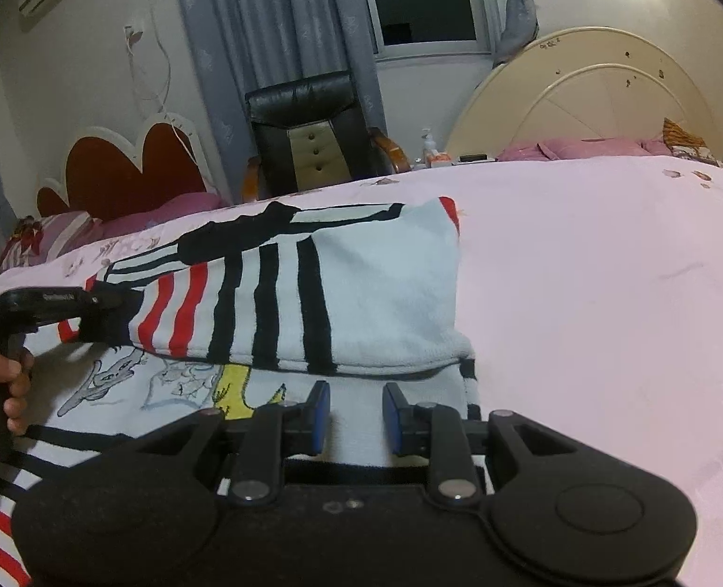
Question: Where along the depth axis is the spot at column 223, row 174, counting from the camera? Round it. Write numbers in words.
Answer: One hundred fifty-eight centimetres.

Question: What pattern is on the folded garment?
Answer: It is white with black and red stripes.

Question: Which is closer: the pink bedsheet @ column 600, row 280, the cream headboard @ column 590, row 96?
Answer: The pink bedsheet.

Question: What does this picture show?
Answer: A gripper's two jaws point at a partly folded, striped white garment on a bed, with a hand holding another black device at the left and a chair and headboards in the background.

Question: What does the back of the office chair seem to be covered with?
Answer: It seems to be covered with leather or a leather-like material.

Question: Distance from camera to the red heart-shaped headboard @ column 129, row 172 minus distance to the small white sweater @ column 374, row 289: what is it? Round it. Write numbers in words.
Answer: One hundred twenty-five centimetres.

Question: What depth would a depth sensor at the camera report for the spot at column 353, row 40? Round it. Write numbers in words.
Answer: One hundred sixteen centimetres.

